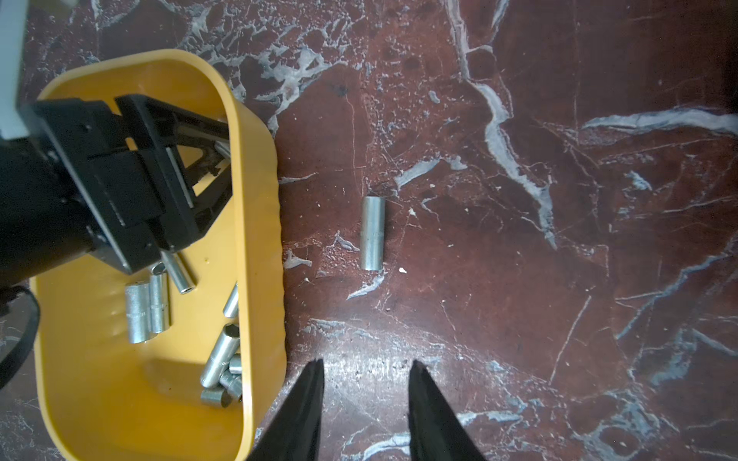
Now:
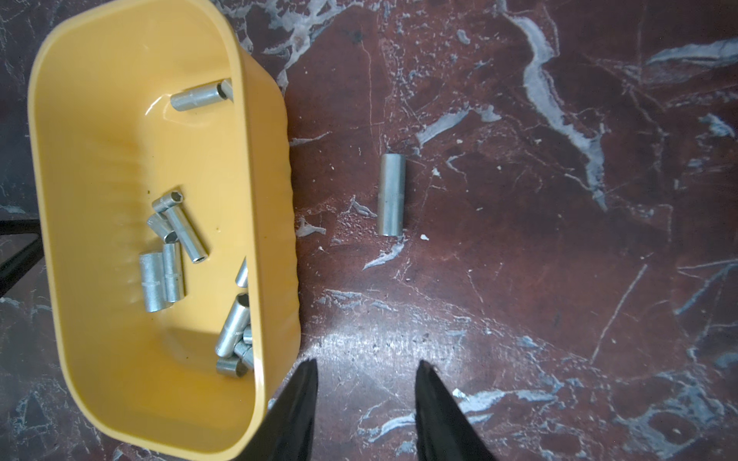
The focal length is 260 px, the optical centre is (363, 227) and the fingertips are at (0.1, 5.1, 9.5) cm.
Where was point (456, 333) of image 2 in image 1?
[431, 359]
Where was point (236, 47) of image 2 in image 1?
[233, 104]
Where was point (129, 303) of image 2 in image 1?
[111, 336]
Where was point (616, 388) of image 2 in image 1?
[571, 407]
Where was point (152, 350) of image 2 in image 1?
[132, 382]
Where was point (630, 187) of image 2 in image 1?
[574, 229]
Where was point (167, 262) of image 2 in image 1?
[153, 293]
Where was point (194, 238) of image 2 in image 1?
[183, 269]
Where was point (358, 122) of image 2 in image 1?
[342, 165]
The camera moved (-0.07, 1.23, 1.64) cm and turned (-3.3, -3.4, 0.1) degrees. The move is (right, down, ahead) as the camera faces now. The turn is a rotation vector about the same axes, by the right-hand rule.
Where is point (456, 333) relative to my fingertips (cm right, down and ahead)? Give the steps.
In image 1: (431, 359)
Lens distortion: small, but non-square pixels can throw off triangulation
Estimated depth ≈ 17.3 cm
Right of the camera ≈ 6.2 cm
Down from the camera ≈ 6.6 cm
Offset = (right, down, depth) − fingertips = (6.2, 6.6, 17.3) − (0.1, 5.1, 9.5) = (6.1, 1.5, 7.8) cm
Between the fingers? no
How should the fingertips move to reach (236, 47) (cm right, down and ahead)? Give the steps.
In image 1: (233, 104)
Lens distortion: small
With the camera's turn undone = (233, 104) rotated by (3.3, 3.4, -0.1) degrees = (248, 89)
Disparity in y = 89 − 47 = 42 px
Pixels from centre = 89 − 227 = -138 px
Depth = (focal length × move down − pixels from centre × move ahead) ÷ disparity = (260 × 1.23 − (-138) × 1.64) ÷ 42 = (319.8 − (-226.32)) ÷ 42 = 546.12 ÷ 42 = 13.0 cm
Right of the camera ≈ -6.4 cm
Down from the camera ≈ -8.4 cm
Offset = (right, down, depth) − fingertips = (-6.4, -8.4, 13.0) − (0.1, 5.1, 9.5) = (-6.5, -13.5, 3.5) cm
Between the fingers? no
